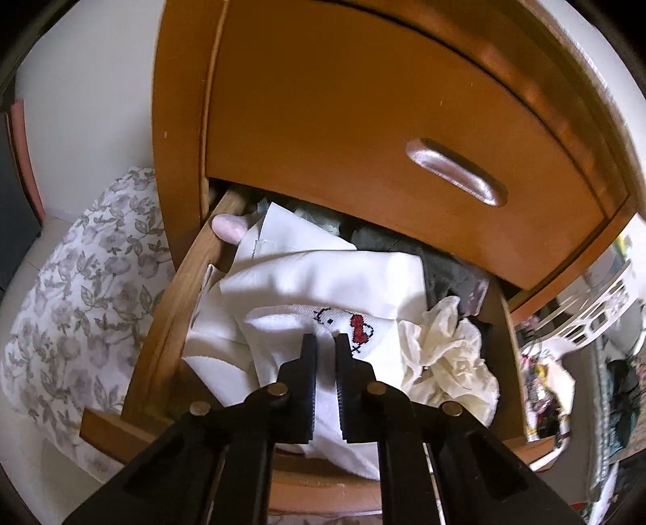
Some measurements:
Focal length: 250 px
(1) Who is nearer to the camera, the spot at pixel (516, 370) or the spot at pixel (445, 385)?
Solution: spot at pixel (445, 385)
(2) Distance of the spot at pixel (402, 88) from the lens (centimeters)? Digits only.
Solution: 11.0
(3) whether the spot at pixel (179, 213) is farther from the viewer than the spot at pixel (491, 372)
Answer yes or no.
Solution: no
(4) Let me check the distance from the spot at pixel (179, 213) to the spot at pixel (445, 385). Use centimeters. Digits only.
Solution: 27.6
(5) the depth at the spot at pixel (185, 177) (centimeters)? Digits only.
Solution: 16.6
